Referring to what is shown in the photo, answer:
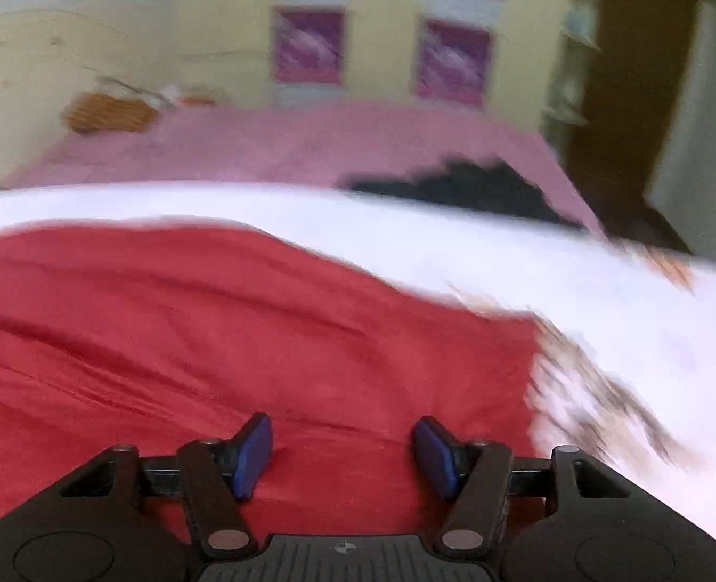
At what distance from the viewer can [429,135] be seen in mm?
1281

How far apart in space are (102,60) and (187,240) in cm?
175.1

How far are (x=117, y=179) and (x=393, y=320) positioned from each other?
1175 mm

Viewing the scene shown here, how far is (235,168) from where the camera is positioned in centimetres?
103.2

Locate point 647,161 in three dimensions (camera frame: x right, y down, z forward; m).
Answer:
(2.128, -1.014, 2.263)

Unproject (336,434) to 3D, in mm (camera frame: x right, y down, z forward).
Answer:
(-7, 47, 127)

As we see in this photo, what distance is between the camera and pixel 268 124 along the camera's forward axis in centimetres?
132.0

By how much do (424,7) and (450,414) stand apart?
2.098m

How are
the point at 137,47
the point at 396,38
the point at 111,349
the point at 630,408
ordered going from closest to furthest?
1. the point at 111,349
2. the point at 630,408
3. the point at 137,47
4. the point at 396,38

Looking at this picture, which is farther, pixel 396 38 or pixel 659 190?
pixel 659 190

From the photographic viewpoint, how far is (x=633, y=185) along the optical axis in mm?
2406

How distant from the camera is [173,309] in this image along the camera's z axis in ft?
0.553

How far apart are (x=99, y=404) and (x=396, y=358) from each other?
11.6 cm

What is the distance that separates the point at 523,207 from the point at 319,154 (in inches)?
22.95

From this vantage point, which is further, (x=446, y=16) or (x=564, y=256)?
(x=446, y=16)

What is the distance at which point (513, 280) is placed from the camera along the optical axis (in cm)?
25.6

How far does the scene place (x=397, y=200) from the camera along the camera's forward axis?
0.724m

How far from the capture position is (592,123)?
85.90 inches

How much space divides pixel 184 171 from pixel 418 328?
1080 mm

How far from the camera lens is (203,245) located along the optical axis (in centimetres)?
20.0

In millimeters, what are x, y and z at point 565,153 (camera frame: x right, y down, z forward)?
(1420, -973, 2363)

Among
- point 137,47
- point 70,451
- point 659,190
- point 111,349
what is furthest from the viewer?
point 659,190
